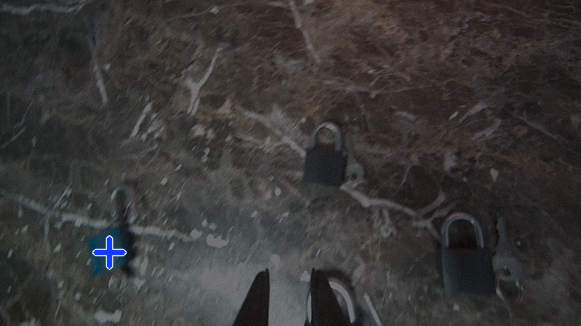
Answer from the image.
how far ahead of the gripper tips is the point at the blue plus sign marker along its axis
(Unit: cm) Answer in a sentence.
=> Depth-wise, along the approach, the point at the blue plus sign marker lies in front of the fingers by 9.2 centimeters.
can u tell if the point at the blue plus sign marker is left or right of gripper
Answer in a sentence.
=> Relative to the end effector, the point at the blue plus sign marker falls on the left.
